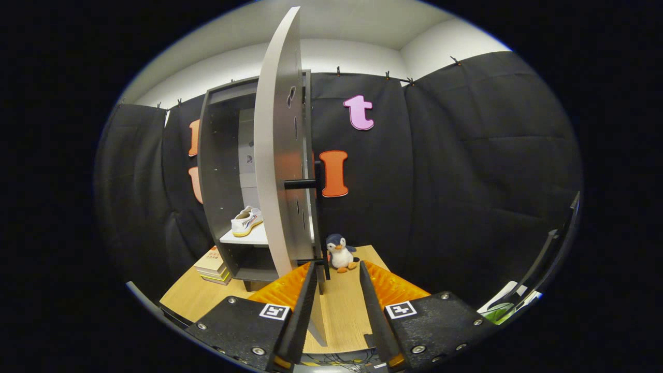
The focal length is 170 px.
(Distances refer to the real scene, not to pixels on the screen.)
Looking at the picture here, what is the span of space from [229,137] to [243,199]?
0.364 m

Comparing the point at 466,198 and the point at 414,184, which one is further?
the point at 414,184

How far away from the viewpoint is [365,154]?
1.122m

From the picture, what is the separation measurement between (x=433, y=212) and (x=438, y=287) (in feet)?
2.322

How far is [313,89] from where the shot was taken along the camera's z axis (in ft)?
3.289

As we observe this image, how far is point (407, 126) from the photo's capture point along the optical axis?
1.102 m

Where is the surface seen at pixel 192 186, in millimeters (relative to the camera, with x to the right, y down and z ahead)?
(-1047, -59, 897)

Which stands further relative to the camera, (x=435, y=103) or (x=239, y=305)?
(x=435, y=103)

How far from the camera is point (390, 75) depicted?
3.452 feet

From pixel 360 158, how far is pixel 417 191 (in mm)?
510

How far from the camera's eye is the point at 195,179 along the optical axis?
0.877 metres

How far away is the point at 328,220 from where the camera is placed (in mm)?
1182

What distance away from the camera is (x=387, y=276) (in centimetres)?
11.1

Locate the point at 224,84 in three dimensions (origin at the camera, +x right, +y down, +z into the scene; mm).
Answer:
(-442, -486, 409)

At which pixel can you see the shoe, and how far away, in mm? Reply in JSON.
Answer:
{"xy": [246, 220], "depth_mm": 593}

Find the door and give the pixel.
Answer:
(277, 155)

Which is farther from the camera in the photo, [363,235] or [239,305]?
[363,235]

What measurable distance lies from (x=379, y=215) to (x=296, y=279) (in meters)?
1.141

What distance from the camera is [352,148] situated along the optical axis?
43.61 inches
